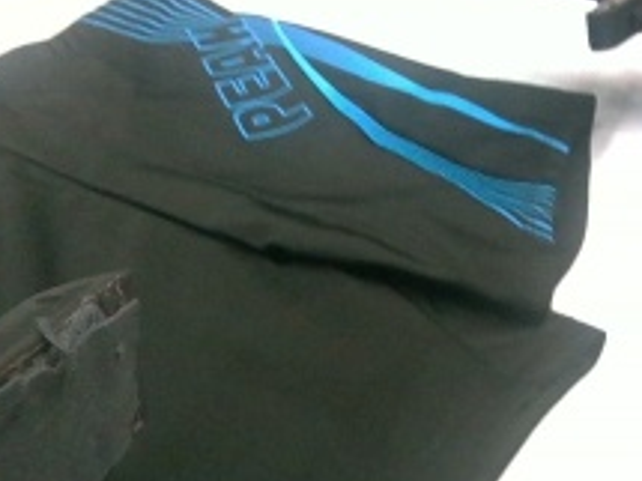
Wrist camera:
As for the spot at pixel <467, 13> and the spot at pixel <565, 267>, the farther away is the spot at pixel <467, 13>.
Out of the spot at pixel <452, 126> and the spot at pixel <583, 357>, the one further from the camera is the spot at pixel <452, 126>.
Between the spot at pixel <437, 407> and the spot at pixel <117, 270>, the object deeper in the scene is the spot at pixel <117, 270>.
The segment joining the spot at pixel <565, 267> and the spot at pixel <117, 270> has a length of 7.5 in.
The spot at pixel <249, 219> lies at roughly 11.4 in from the camera.
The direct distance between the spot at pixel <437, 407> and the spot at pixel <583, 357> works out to 2.6 in.
